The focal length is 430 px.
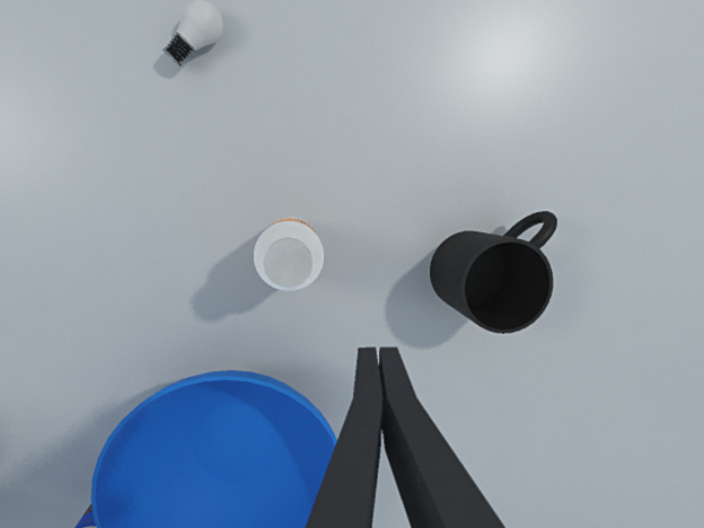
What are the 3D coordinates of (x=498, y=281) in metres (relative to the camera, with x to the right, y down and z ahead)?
(0.134, 0.016, 0.395)

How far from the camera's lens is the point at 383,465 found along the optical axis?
1.353ft

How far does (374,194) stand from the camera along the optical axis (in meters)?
0.373

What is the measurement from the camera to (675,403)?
0.444m

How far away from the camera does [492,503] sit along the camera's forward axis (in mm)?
434

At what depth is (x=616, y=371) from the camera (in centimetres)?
43.0

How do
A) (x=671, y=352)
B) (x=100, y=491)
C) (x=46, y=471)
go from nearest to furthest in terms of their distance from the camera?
(x=100, y=491)
(x=46, y=471)
(x=671, y=352)

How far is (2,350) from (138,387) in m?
0.110

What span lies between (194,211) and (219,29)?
5.49 inches

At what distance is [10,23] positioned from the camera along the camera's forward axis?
0.320 metres

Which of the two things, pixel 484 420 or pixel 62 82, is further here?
pixel 484 420

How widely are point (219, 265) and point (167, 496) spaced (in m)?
0.204

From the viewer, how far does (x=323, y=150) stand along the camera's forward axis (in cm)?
36.2

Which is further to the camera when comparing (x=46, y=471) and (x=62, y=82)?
(x=46, y=471)

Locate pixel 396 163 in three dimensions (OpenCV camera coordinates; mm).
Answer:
(38, -88, 371)

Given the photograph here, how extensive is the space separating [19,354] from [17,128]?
0.182 metres

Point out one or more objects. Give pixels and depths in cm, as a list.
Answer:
- bottle [289, 254]: 26.3 cm
- bulb [195, 29]: 31.3 cm
- bowl [213, 460]: 38.6 cm
- mug [496, 274]: 39.4 cm

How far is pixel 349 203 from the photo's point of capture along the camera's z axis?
371 mm
